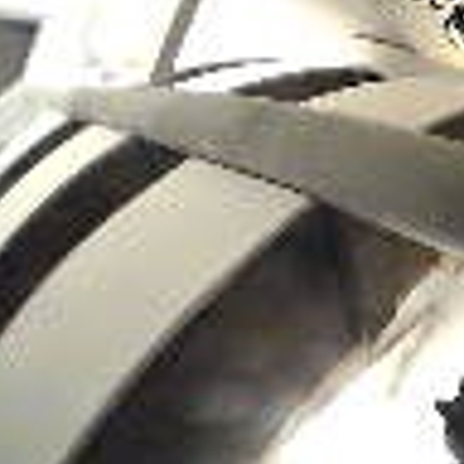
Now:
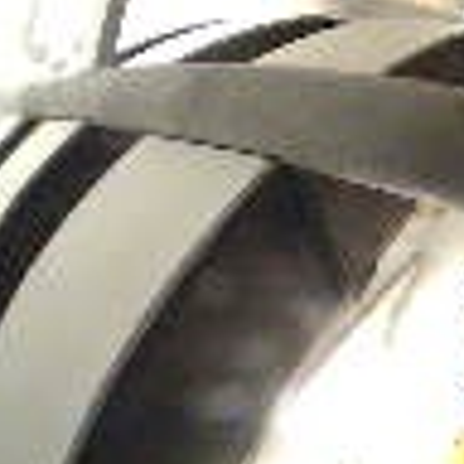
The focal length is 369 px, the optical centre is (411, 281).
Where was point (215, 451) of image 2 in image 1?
out of view
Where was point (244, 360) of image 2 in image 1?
[255, 385]
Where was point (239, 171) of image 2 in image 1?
[279, 205]
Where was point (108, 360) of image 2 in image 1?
[129, 361]
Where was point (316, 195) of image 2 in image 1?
[349, 238]
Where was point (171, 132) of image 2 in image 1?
[217, 158]
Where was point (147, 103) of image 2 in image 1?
[196, 126]
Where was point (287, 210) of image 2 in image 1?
[320, 248]
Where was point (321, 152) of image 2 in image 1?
[358, 198]
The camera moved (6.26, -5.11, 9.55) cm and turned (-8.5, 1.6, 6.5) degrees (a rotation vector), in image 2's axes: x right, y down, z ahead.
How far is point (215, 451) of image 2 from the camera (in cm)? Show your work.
In image 1: out of view, so can't triangulate
Depth ≈ 234.3 cm
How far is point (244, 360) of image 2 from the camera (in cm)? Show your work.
In image 1: (255, 385)
Lens distortion: too large to triangulate
Depth ≈ 234.0 cm
